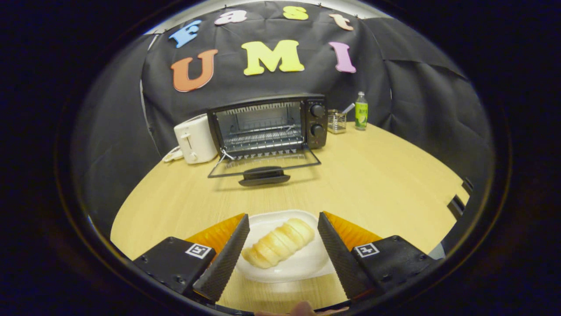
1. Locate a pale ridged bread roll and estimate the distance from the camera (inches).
278,243, 5 inches
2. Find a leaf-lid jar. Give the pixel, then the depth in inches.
not visible
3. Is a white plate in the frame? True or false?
true
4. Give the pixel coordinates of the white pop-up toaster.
195,139
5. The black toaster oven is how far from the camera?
roughly 21 inches
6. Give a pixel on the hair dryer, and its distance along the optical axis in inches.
no hair dryer visible
